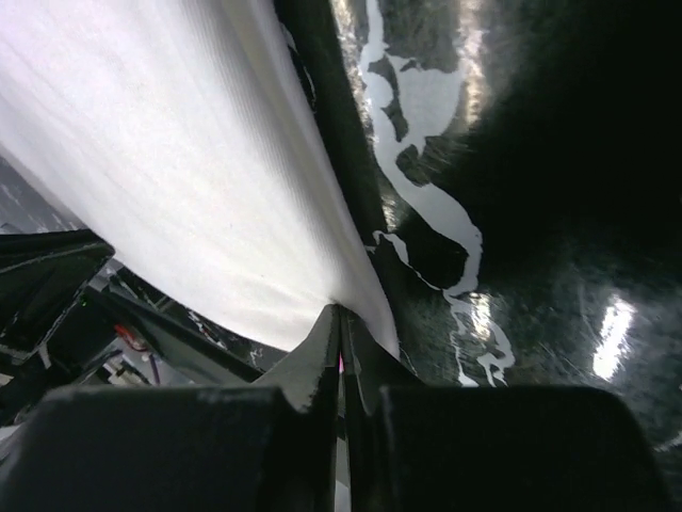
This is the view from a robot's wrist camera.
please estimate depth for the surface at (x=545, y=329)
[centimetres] 10.3 centimetres
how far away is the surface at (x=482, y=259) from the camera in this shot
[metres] 0.100 metres
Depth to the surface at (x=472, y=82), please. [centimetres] 7.3 centimetres
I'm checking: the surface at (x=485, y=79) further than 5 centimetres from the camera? yes
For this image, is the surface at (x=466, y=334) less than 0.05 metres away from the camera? no
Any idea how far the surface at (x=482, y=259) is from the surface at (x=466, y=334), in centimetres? 3.2 centimetres
